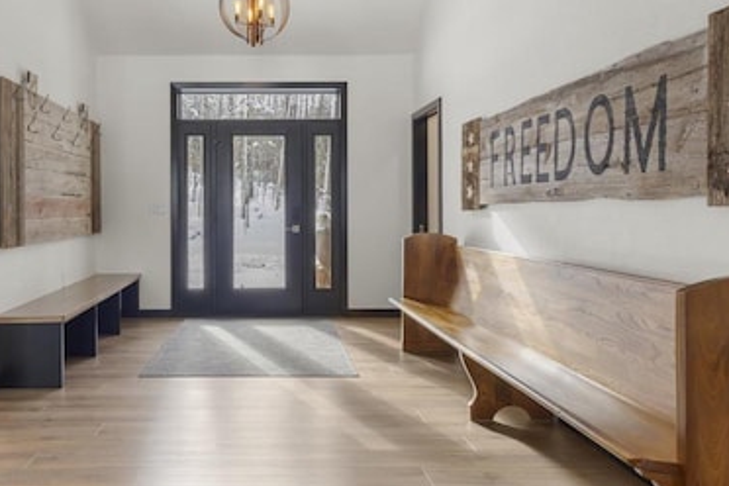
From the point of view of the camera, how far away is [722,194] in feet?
7.30

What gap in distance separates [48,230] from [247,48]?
2987mm

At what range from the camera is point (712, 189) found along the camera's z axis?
2.27 m

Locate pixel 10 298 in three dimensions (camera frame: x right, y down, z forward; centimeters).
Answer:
(-243, 39, 387)

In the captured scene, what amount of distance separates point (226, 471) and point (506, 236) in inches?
91.2

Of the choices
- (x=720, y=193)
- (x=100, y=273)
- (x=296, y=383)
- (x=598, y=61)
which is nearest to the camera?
(x=720, y=193)

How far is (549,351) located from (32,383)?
10.2 ft

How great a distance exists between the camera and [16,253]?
398 centimetres

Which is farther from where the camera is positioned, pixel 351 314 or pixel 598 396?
pixel 351 314

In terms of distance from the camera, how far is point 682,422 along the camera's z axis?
1896 millimetres

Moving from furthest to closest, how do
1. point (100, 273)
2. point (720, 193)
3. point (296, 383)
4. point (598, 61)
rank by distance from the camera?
point (100, 273) > point (296, 383) > point (598, 61) > point (720, 193)

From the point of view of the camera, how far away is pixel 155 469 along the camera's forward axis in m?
2.65

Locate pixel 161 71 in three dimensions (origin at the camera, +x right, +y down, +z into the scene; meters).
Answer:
(-2.16, -1.83, 6.14)

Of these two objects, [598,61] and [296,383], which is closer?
[598,61]

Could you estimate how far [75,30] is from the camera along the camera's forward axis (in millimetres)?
5178

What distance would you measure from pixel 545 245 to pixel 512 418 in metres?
0.98

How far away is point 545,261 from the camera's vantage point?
3397 mm

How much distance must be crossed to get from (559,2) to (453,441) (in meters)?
2.35

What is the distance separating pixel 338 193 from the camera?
6.55 meters

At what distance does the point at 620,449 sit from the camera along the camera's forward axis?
1.98m

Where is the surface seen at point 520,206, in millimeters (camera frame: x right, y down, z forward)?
(913, -228, 3892)

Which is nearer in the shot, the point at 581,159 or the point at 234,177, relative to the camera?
the point at 581,159

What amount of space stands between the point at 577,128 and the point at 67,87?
417cm
